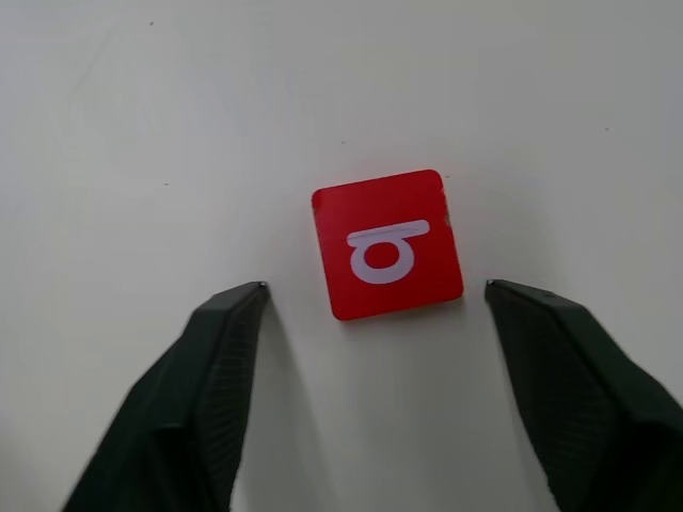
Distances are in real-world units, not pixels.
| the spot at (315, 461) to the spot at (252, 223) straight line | 6.7 centimetres. |
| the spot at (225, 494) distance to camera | 6.9 centimetres. |
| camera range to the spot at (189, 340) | 7.0 centimetres. |
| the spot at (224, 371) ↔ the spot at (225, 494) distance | 2.1 centimetres. |
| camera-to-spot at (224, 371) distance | 6.9 centimetres. |
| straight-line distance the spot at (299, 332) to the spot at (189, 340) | 4.7 centimetres. |
